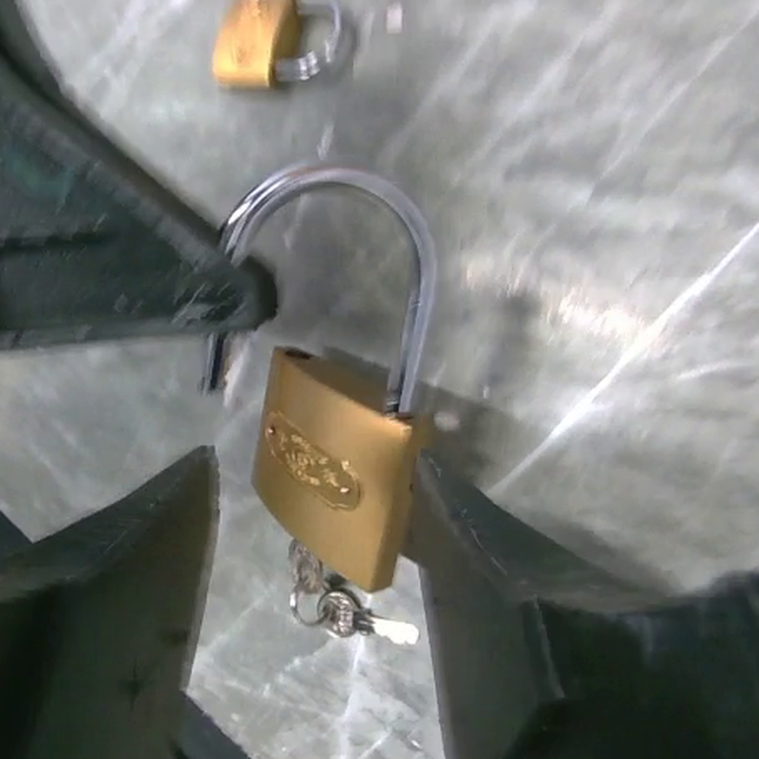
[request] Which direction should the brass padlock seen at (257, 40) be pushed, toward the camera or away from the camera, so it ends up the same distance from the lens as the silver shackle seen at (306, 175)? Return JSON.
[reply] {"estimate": "toward the camera"}
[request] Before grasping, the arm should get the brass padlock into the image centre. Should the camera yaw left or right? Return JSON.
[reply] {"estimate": "left"}
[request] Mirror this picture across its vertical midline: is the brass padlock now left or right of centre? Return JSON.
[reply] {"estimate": "right"}
